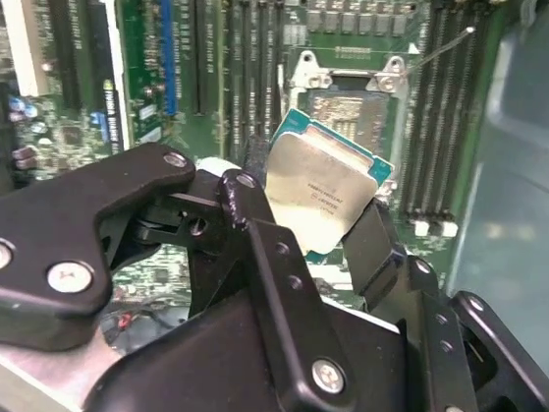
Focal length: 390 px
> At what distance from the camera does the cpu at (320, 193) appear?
about 14.4 centimeters
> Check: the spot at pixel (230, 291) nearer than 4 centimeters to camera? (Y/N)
N
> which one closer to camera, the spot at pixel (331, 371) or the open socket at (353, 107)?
the spot at pixel (331, 371)
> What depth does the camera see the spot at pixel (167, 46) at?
about 23.9 centimeters
